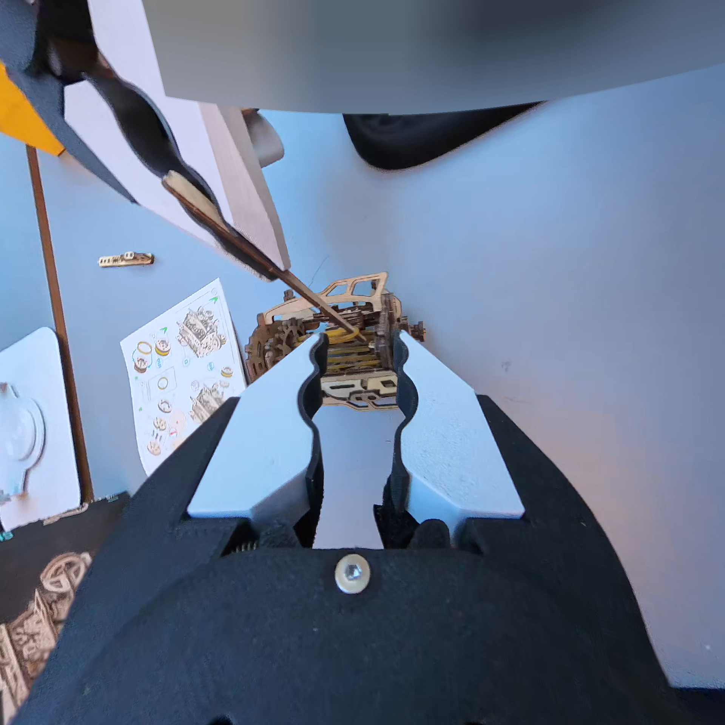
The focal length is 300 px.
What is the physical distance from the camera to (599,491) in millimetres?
171

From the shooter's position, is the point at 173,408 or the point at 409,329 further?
the point at 173,408

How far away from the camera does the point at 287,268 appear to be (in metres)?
0.13

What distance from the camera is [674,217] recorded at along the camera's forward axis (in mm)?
163

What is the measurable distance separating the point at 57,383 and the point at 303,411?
41.8 centimetres

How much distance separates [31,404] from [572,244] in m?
0.55

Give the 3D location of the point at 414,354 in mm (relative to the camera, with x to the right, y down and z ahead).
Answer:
(19, -3, 114)

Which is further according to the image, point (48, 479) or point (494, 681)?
point (48, 479)

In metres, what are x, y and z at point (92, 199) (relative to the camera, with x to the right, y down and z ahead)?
(-0.302, -0.183, 0.341)

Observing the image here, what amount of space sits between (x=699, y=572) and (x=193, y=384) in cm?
35.6

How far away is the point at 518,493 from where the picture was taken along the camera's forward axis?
6.6cm

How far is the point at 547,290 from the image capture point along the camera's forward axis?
0.601 ft

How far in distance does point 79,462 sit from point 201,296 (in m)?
0.24

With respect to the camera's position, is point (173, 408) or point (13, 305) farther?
point (13, 305)

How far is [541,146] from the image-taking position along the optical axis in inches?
7.34

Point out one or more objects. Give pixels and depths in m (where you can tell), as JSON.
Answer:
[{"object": "yellow rubber band", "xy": [343, 334]}, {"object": "wooden stick", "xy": [313, 300], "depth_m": 0.146}]

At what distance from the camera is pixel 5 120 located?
1.026 ft

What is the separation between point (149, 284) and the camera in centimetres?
30.4
